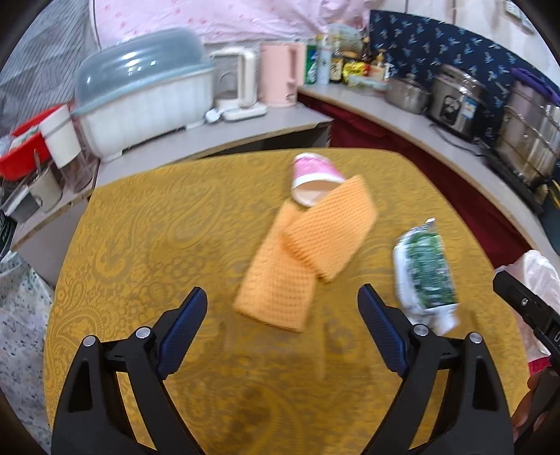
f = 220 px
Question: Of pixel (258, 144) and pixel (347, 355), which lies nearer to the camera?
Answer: pixel (347, 355)

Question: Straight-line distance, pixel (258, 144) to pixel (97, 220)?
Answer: 42.6 centimeters

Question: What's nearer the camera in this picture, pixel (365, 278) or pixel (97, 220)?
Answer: pixel (365, 278)

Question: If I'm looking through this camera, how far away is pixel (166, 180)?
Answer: 32.4 centimeters

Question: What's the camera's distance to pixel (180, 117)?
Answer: 47.7 centimeters

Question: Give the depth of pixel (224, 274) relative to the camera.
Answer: 21.8 centimeters

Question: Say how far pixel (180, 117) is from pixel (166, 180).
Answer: 27.3 centimeters

